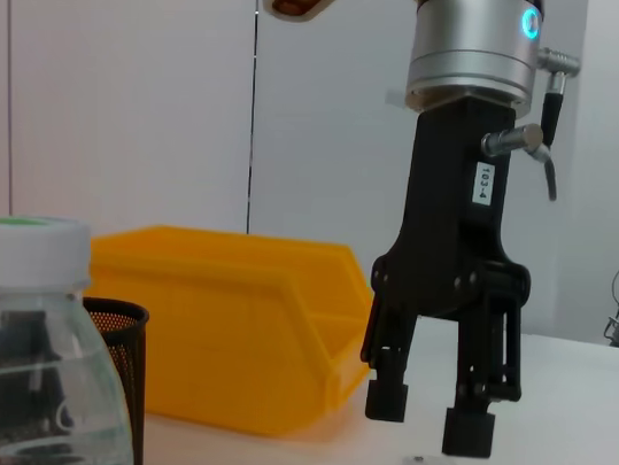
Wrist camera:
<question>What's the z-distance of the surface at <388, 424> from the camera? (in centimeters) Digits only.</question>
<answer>51.7</answer>
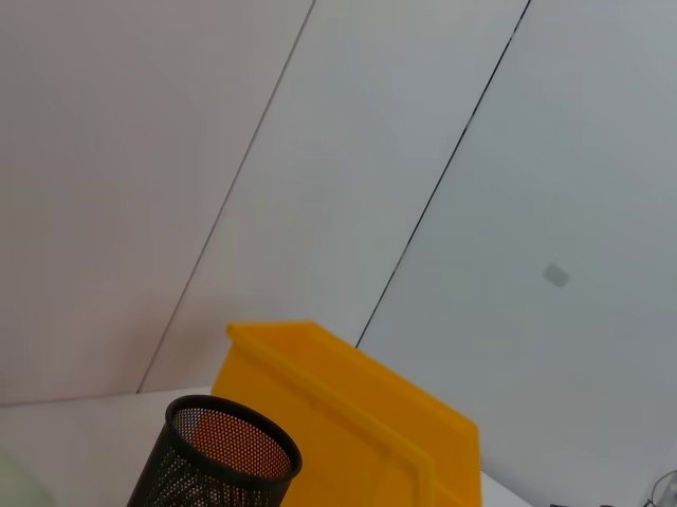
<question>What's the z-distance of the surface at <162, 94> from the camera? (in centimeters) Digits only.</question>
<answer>46.2</answer>
